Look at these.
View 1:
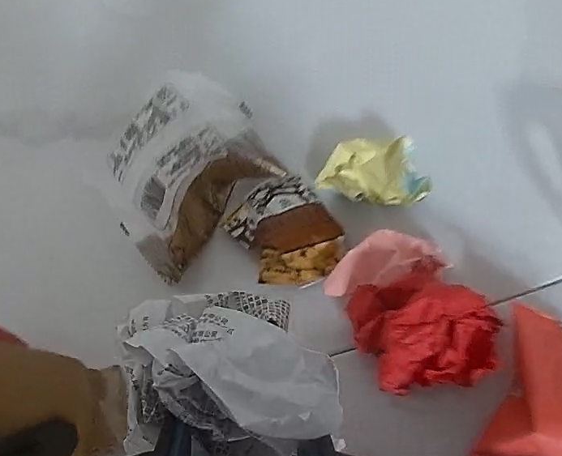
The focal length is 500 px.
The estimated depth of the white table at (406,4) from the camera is 331 mm.
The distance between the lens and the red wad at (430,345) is 178 mm.
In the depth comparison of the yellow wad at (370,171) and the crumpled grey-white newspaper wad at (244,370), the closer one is the crumpled grey-white newspaper wad.
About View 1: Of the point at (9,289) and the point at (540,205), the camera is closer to the point at (540,205).
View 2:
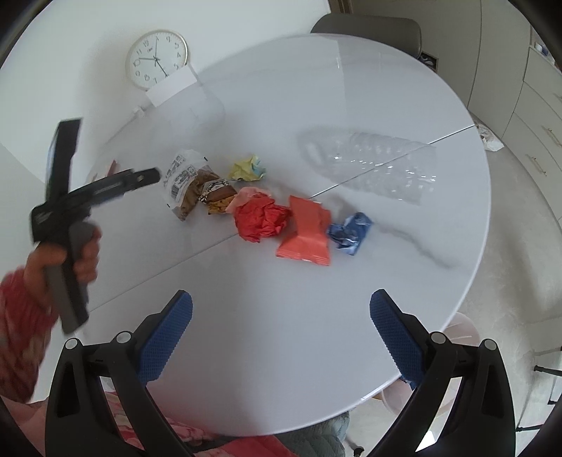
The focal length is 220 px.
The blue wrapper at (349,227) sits 208 mm from the camera.
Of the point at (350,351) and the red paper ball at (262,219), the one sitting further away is the red paper ball at (262,219).
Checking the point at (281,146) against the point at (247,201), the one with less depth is the point at (247,201).
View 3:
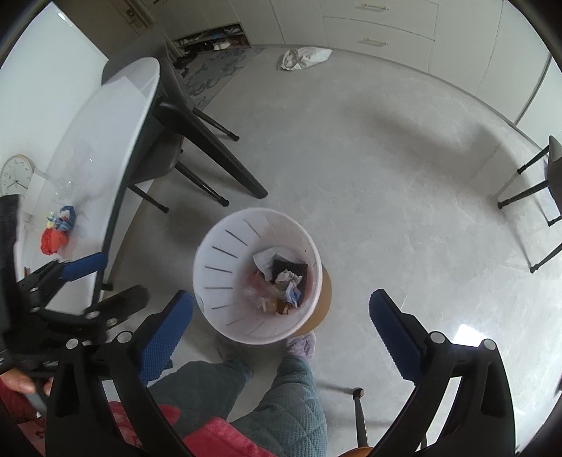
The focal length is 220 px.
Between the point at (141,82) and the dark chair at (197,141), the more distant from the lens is the dark chair at (197,141).
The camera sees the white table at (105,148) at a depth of 277 mm.
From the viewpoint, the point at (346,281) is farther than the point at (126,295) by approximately 707 mm.
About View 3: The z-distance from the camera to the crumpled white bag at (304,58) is 1162 mm.
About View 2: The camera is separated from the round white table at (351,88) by 346 mm.
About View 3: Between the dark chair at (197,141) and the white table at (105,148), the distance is 329 mm.
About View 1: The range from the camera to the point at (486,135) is 262 mm.
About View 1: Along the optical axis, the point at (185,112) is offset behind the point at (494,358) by 79 mm.
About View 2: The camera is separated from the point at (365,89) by 337 mm.
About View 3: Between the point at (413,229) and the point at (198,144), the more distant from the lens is the point at (413,229).
